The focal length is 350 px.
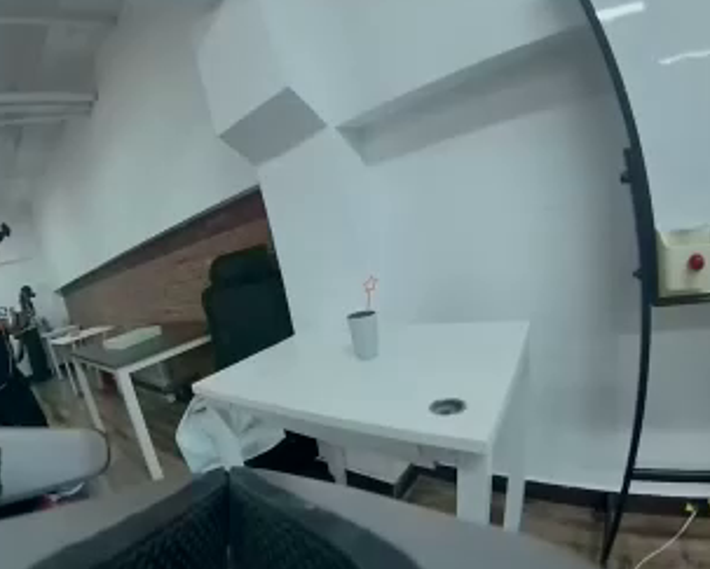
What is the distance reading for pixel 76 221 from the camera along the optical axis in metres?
2.88

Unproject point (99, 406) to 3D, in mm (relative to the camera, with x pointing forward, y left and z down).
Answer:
(2680, 2393, 1218)

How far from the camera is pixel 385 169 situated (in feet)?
4.39

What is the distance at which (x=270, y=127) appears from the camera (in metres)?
1.23

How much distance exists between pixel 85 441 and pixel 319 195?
124.6cm

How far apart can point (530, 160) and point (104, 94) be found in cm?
283.4

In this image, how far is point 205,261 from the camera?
6.751ft

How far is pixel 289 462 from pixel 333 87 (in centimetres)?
159.8

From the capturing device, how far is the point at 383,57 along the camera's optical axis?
1.07 m

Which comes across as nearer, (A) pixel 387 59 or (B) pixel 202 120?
(A) pixel 387 59

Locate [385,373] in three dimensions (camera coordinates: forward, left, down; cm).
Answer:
(84.7, -7.6, 20.7)

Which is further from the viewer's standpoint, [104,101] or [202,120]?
[104,101]

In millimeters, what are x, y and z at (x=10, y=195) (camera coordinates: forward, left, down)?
(3456, 4875, -1441)

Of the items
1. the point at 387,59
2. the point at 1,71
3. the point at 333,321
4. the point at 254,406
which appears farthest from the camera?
the point at 1,71

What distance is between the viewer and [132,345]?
179.8 centimetres

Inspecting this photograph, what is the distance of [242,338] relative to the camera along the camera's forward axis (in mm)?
1612

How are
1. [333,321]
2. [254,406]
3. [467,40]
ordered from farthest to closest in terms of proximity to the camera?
[333,321]
[467,40]
[254,406]

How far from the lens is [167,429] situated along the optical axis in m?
2.17

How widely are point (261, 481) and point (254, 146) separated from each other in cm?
141.5

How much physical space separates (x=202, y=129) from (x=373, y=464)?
1.78 m

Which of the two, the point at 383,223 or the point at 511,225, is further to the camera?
the point at 383,223

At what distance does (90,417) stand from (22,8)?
323.5 cm

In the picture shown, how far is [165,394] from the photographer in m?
2.73
